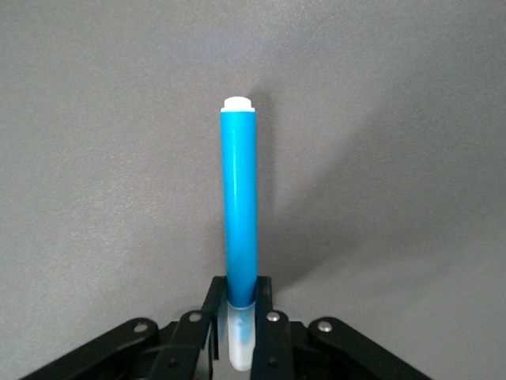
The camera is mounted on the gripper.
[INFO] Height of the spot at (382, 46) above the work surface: 0.0 centimeters
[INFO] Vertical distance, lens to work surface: 15.8 centimeters
